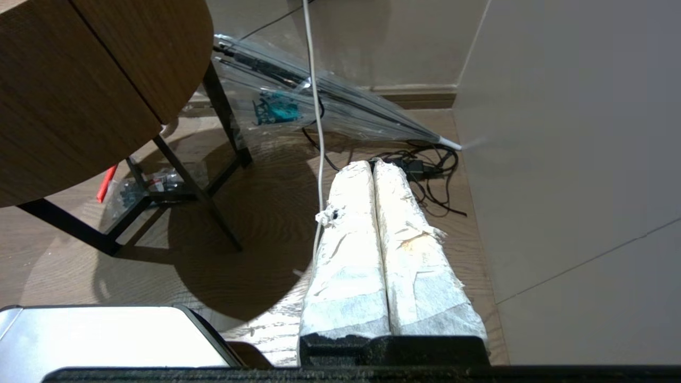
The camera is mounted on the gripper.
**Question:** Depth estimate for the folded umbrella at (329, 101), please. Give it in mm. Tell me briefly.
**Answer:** The folded umbrella at (329, 101) sits about 752 millimeters away.

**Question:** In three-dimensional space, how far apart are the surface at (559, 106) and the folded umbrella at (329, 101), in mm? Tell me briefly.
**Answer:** 460 millimeters

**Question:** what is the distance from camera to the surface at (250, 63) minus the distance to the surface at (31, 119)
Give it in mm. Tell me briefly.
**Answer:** 412 millimeters farther.

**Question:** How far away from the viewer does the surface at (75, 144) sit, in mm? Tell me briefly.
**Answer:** Depth: 298 millimeters.

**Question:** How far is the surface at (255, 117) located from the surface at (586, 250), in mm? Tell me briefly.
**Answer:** Roughly 634 millimeters in a straight line.

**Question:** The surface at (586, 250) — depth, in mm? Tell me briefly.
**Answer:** The camera is 374 millimeters from the surface at (586, 250).

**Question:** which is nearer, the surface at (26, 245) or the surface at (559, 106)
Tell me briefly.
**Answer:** The nearer one is the surface at (559, 106).

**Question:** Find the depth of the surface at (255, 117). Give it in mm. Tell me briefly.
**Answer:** The depth is 747 millimeters.

